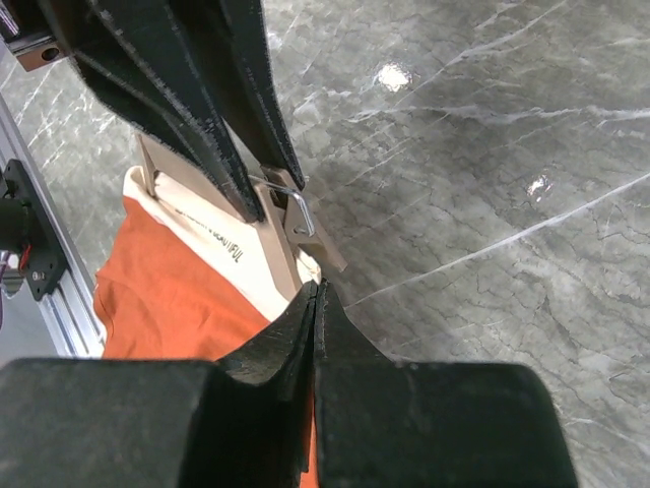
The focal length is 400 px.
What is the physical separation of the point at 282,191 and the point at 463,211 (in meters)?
0.116

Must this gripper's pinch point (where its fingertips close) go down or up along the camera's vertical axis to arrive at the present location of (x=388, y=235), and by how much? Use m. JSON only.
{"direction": "up", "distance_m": 0.022}

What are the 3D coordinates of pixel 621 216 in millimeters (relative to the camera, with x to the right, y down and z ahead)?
(135, -12, 185)

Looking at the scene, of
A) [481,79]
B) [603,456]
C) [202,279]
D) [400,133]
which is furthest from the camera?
[202,279]

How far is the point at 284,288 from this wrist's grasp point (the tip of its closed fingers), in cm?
2.5

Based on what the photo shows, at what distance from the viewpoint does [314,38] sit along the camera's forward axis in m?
0.284

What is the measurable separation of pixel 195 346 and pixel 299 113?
0.197m

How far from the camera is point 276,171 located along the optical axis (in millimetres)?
148

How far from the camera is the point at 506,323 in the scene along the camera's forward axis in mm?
208

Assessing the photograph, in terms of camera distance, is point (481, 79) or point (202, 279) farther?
point (202, 279)

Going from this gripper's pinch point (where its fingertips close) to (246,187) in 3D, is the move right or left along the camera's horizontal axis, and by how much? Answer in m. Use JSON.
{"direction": "left", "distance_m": 0.025}

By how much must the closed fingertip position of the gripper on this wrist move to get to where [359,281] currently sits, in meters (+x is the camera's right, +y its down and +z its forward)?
(0.022, 0.007, 0.105)

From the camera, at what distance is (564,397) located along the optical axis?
193mm

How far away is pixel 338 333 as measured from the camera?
9.5 cm

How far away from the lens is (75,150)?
17.89 inches

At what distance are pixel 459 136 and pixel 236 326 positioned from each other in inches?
8.06

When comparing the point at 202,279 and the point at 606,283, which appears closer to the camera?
the point at 606,283

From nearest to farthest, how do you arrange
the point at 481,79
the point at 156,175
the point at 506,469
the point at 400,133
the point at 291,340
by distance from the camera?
the point at 506,469 < the point at 291,340 < the point at 481,79 < the point at 400,133 < the point at 156,175

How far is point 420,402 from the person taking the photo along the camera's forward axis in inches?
1.26

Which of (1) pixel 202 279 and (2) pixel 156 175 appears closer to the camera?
(2) pixel 156 175

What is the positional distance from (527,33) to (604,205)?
0.100 meters

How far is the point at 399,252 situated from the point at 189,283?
0.187 m

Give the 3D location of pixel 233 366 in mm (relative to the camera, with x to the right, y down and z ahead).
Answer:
(-18, 23, 73)

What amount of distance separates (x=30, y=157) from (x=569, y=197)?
2.000ft

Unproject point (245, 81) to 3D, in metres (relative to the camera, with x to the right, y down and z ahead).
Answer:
(-0.028, -0.051, 0.127)

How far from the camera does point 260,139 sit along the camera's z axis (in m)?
0.144

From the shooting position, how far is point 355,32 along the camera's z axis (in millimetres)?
266
